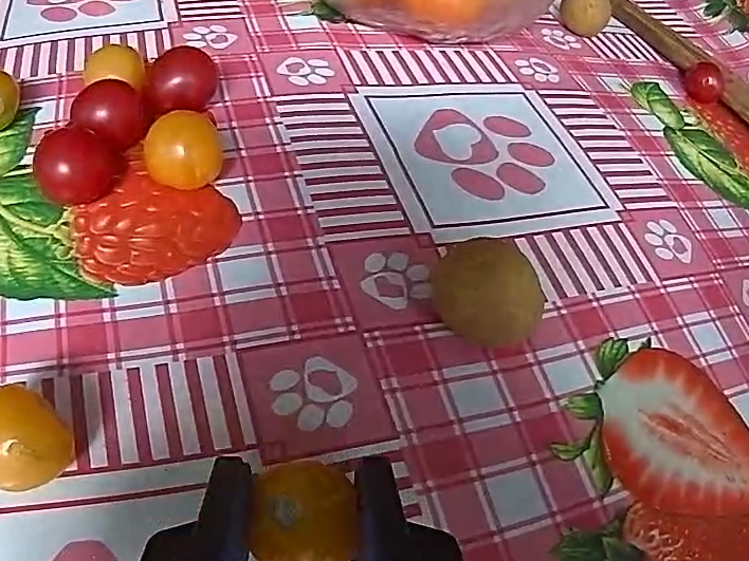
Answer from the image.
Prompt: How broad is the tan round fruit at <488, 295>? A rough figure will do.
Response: About 26 mm

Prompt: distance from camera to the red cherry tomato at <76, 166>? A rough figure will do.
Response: About 159 mm

